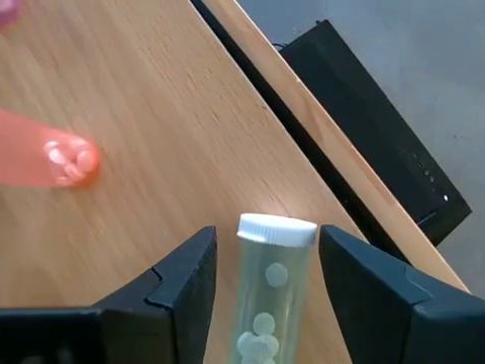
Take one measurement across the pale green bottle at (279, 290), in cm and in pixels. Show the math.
Real span ≈ 2.3 cm
Opposite edges: (240, 288), (303, 292)
Span in the image = √((303 − 240)² + (292 − 288)²) = 63 px
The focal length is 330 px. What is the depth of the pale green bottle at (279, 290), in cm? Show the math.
Distance from the camera = focal length × real span ÷ span in the image = 330 × 2.3 ÷ 63 = 12.0 cm
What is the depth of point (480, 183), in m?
0.795
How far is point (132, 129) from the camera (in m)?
0.138
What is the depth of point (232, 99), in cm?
13.4
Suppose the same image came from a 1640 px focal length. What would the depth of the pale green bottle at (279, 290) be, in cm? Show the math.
Distance from the camera = focal length × real span ÷ span in the image = 1640 × 2.3 ÷ 63 = 59.9 cm
